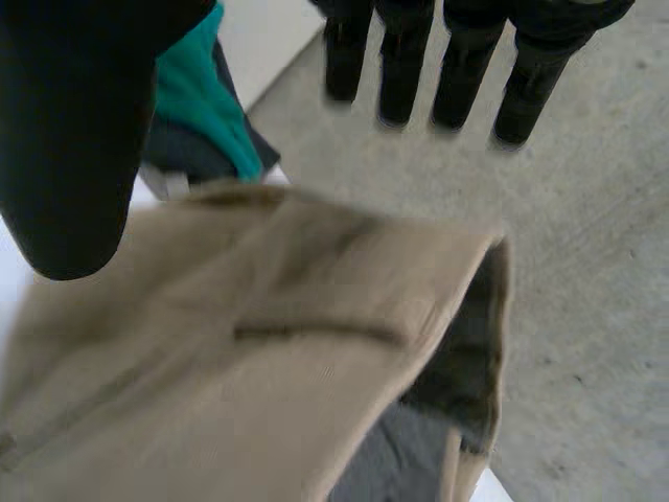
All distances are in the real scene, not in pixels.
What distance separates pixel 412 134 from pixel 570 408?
0.453 m

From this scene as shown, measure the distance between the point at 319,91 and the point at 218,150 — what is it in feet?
1.410

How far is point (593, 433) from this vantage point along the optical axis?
0.517 m

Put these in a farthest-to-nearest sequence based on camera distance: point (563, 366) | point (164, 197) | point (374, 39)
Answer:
point (374, 39) > point (563, 366) > point (164, 197)

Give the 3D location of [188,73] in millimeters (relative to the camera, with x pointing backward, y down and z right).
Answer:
(-360, -153, -125)

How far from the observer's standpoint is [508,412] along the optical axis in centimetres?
56.3

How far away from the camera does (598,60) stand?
0.558 meters

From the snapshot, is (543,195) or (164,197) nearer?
(164,197)

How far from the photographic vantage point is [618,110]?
0.541 metres

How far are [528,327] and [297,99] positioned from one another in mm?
555

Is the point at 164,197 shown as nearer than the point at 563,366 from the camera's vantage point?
Yes

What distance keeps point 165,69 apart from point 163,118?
1.63 inches

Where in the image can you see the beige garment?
(261,356)

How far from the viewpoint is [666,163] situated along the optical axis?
1.681 ft

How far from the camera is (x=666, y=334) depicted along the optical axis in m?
0.495

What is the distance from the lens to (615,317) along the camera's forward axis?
0.520 m

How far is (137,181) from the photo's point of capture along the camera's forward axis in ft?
1.188

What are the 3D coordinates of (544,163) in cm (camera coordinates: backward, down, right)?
(-57.5, -11.8, 30.0)
